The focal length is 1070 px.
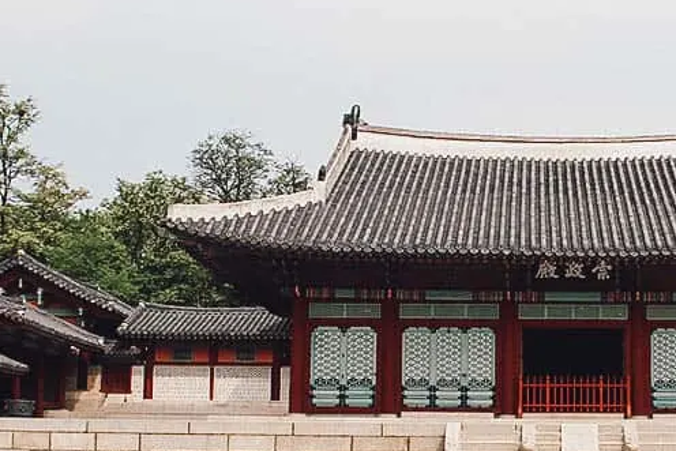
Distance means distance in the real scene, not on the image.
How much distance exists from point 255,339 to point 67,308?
25.1ft

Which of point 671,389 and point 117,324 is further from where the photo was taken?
point 117,324

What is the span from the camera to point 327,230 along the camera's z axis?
2516cm

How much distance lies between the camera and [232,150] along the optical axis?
6676 centimetres

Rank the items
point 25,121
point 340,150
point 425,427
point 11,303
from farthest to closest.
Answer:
point 25,121
point 11,303
point 340,150
point 425,427

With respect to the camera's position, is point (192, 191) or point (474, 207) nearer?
point (474, 207)

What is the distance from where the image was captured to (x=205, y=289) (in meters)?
58.3

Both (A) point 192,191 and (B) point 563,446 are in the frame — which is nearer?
(B) point 563,446

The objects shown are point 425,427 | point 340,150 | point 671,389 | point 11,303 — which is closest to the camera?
point 425,427

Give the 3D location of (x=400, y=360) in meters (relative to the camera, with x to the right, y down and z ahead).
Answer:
(1.42, 3.11, 24.68)

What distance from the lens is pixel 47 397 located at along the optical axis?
38.3 metres

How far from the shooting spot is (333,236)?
24.8 metres

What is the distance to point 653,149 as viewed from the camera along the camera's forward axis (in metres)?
30.2

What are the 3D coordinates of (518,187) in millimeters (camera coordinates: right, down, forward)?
(4819, -1038, 28532)

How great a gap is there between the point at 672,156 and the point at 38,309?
22769 mm

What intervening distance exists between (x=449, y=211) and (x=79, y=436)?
10.6 meters

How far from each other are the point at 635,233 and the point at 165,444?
38.6 feet

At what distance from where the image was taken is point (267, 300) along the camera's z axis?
29.1 meters

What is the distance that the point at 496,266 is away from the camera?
2382cm

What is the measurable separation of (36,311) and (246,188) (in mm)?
28821

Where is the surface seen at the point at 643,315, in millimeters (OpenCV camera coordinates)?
(7056, 2037, 24055)

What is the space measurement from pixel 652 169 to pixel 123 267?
35148 millimetres

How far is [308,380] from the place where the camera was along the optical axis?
81.9ft
